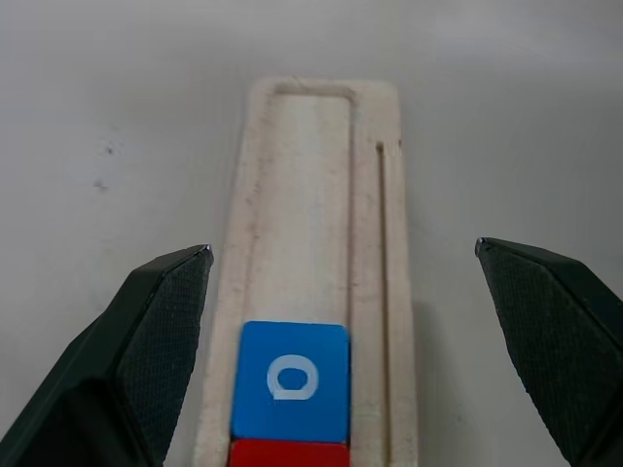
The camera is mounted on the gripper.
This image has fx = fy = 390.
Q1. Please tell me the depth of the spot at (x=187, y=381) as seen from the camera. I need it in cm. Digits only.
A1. 8.4

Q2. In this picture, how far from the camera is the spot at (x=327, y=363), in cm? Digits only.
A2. 10.4

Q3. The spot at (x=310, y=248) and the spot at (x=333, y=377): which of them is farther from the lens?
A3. spot at (x=310, y=248)

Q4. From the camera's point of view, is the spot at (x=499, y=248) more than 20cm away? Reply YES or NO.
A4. NO

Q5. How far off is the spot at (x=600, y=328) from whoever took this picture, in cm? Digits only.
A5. 6.2

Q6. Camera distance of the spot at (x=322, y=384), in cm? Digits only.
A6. 10.2

